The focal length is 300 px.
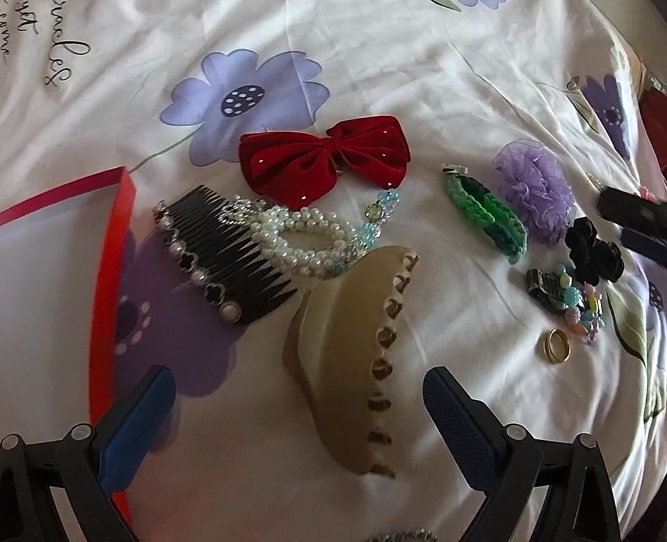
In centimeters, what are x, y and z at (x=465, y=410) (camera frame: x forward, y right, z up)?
(8.0, 4.2, -4.3)

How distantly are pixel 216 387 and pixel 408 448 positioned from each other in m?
0.10

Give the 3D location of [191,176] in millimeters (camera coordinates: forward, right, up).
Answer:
(217, -114, 79)

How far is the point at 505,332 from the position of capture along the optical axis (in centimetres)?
15.5

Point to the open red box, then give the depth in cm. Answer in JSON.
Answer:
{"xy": [110, 264], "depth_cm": 14.0}

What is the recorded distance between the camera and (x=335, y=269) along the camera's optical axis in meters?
0.16

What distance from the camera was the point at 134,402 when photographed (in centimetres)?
7.0

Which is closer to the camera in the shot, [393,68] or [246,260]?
[246,260]

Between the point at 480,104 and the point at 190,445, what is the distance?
39.3 cm

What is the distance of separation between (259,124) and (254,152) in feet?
0.19

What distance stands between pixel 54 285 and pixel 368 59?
0.36m

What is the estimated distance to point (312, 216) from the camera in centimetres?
18.1

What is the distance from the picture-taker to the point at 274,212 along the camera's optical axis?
177mm

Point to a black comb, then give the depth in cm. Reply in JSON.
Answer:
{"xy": [221, 250], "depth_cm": 15.5}

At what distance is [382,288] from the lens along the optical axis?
0.14m

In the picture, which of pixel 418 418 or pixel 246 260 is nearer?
pixel 418 418

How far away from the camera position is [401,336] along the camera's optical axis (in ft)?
0.50

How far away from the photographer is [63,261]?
151 millimetres

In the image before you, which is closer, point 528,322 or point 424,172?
point 528,322
